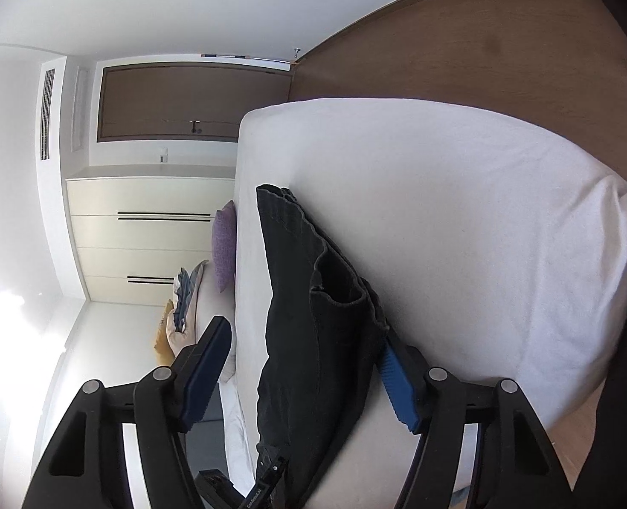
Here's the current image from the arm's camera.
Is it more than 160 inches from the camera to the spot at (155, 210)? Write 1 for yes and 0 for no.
0
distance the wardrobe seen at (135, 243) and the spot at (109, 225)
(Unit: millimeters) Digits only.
388
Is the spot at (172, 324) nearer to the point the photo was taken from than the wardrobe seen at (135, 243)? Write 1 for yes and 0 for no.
1
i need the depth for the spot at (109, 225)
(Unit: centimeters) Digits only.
228.0
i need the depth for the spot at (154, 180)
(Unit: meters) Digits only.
2.273
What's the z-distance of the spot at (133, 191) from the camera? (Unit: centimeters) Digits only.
223.6
